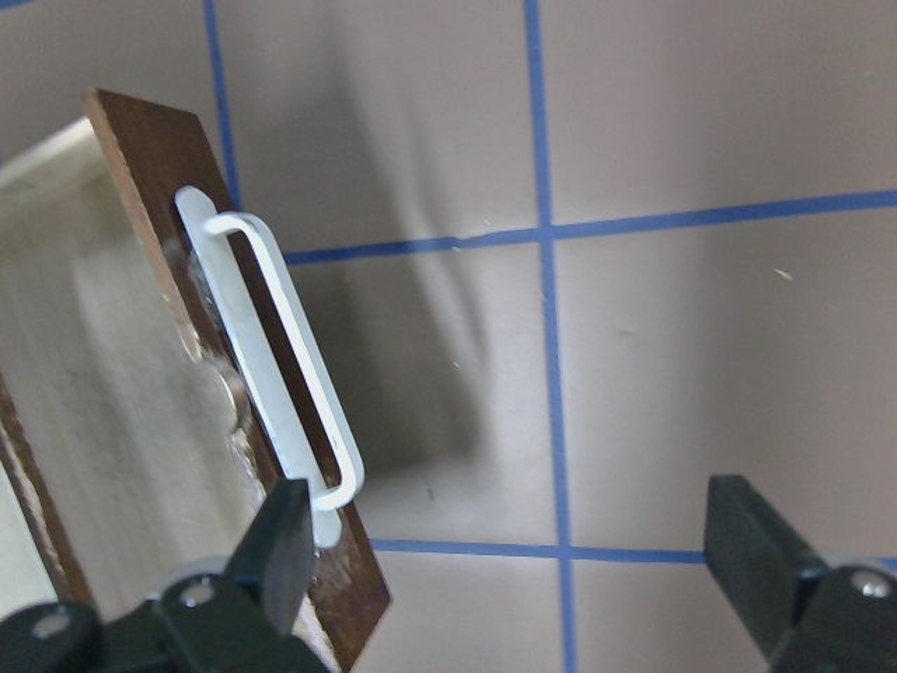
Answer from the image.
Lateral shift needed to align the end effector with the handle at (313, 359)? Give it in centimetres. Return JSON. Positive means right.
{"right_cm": -9.1}
